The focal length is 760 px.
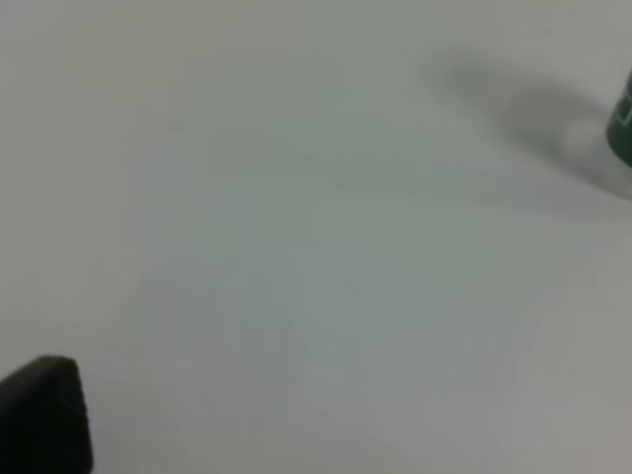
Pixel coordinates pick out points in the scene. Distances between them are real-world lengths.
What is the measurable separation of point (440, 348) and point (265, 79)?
201mm

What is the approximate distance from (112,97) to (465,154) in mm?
203

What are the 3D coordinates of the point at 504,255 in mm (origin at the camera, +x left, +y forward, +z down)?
(-92, 372, 9)

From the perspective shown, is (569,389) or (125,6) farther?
(125,6)

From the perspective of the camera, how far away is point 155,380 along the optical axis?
1.085ft

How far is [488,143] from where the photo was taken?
1.374 feet

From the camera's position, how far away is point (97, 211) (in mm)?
389

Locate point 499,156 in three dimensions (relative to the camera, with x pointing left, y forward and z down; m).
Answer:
(-0.100, 0.413, -0.044)

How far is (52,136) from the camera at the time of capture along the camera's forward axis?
0.422 m

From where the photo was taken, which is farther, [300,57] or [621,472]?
[300,57]

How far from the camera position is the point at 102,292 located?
0.359m

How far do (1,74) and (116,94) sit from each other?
70 mm

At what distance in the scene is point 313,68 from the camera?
45.9 centimetres

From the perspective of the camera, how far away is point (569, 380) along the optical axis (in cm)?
33.0

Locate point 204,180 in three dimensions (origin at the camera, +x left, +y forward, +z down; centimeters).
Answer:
(5.9, 40.3, -3.0)

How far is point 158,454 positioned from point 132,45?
0.868 ft

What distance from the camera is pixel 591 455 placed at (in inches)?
12.18

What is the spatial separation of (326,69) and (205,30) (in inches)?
3.31

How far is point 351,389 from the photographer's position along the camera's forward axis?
32.8cm

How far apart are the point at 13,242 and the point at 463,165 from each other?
231mm
